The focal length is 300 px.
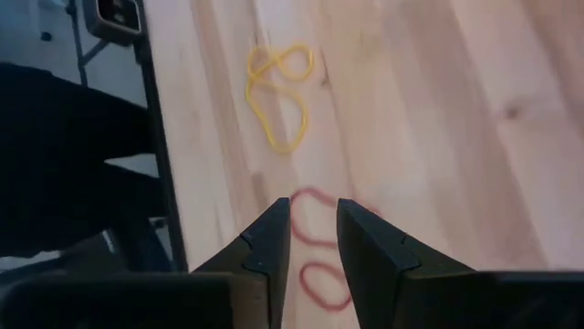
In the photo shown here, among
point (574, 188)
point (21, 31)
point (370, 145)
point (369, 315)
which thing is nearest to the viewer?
point (369, 315)

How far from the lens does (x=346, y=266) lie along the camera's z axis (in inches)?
3.74

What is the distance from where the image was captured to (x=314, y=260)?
0.731ft

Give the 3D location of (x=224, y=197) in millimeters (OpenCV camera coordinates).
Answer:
(-61, 32, 269)

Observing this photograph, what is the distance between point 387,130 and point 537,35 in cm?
9.3

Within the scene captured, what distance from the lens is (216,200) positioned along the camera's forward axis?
0.896 ft

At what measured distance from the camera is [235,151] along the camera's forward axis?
26.3cm

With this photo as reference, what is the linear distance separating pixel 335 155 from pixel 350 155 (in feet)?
0.039

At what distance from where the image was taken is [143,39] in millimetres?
322

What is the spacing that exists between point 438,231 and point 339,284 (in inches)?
3.07

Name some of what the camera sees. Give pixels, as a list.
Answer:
- yellow band [277, 91]
- red band [313, 241]

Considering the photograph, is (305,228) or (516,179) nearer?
(516,179)

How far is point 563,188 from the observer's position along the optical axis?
0.503 feet

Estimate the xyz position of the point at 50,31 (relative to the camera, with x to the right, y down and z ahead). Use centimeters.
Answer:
(-181.5, -98.8, 221.7)

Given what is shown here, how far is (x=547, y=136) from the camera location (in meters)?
0.157

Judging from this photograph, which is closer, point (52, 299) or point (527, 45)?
point (52, 299)

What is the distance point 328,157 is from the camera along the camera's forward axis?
0.219 meters

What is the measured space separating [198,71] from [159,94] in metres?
0.061
